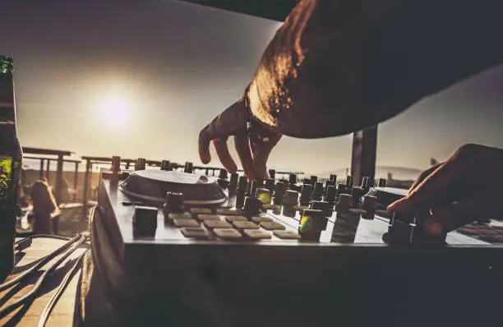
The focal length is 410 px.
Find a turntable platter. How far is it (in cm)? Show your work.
Location: (173, 184)
Edge pixels: (122, 182), (223, 191)
Size in the image = √((223 − 122)² + (191 − 182)²) = 101 px
Physical size ≈ 14.5 cm
Distance from the camera = focal length × physical size / size in the image = 410 × 14.5 / 101 = 58.9 cm
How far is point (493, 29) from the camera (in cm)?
36.5
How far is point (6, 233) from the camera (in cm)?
60.5
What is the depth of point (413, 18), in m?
0.341
